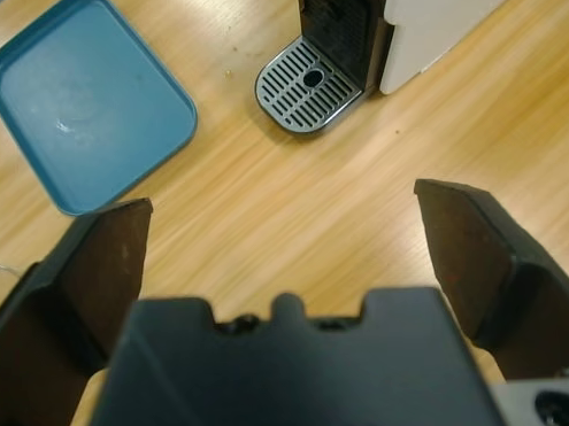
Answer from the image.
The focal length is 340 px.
Input: If the grate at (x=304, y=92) were laid flat and centered on top of the blue tray at (x=94, y=109), would it overhang the edges?
Output: No.
Input: If you rescaled a life-size picture of the grate to the real size of the blue tray at (x=94, y=109), would it get bigger?
Output: Yes.
